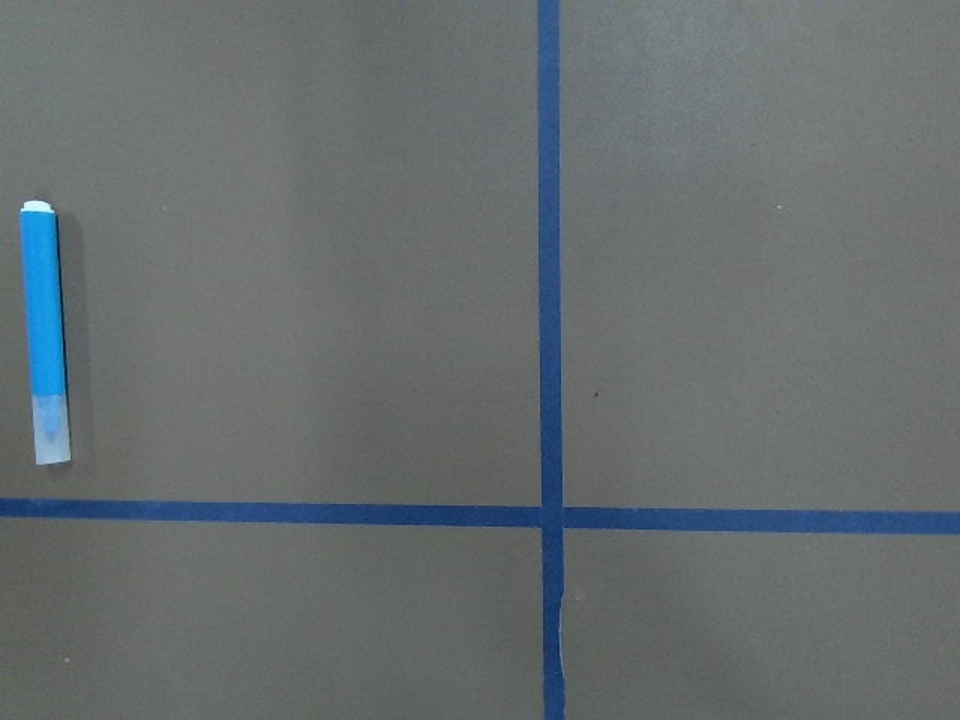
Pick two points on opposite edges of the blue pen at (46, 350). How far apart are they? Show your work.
Physical size: about 13.4 cm
Endpoints: (37, 201), (53, 462)
Size in pixels = sqrt((53 - 37)^2 + (462 - 201)^2) = 261 px
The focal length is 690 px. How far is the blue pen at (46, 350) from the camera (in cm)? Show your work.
Distance = focal length * physical size / size in pixels = 690 * 13.4 / 261 = 35.4 cm
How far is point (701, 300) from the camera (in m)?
0.315
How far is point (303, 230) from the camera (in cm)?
34.1
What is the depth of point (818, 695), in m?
0.312
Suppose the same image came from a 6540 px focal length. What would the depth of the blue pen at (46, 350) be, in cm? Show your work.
Distance = focal length * physical size / size in pixels = 6540 * 13.4 / 261 = 335.8 cm
